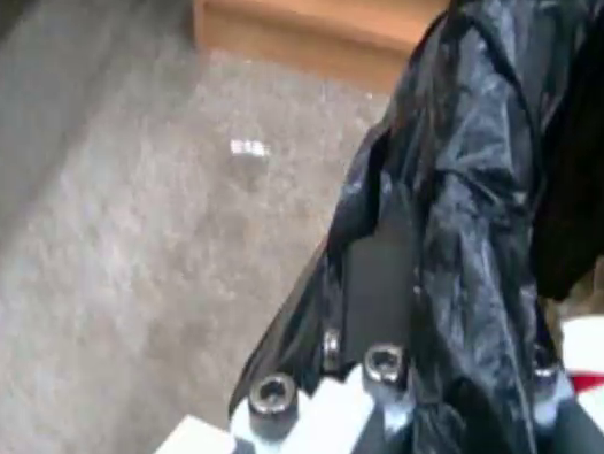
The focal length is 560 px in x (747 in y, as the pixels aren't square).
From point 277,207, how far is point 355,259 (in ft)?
1.623

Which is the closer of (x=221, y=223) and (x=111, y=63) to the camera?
(x=221, y=223)

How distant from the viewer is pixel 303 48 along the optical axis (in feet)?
2.359

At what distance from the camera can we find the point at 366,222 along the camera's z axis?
0.442 feet

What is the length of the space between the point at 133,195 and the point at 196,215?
7.0 cm

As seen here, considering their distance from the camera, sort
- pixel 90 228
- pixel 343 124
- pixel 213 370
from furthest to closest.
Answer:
1. pixel 343 124
2. pixel 90 228
3. pixel 213 370

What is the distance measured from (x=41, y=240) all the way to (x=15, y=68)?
0.773 feet

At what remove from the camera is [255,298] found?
54.3 centimetres

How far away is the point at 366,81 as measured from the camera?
71.7 centimetres

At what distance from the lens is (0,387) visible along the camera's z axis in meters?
0.490

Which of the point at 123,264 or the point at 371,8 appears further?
the point at 371,8

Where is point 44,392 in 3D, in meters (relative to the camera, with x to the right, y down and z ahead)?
(-0.209, 0.102, 0.488)

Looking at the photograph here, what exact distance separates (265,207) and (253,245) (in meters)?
0.042

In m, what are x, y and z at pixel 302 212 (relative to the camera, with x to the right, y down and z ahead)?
(0.002, -0.012, 0.604)

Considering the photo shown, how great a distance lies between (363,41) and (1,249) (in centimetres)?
42.0

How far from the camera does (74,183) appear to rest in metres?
0.623

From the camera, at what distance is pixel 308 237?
58.3 cm

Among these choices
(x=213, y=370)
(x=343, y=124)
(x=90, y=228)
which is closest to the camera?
(x=213, y=370)

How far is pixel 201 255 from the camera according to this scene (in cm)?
57.2

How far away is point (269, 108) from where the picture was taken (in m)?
0.700

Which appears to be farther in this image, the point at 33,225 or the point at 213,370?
the point at 33,225

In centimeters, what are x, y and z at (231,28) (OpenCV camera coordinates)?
(-8.8, -19.0, 73.5)

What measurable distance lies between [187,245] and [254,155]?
0.391ft
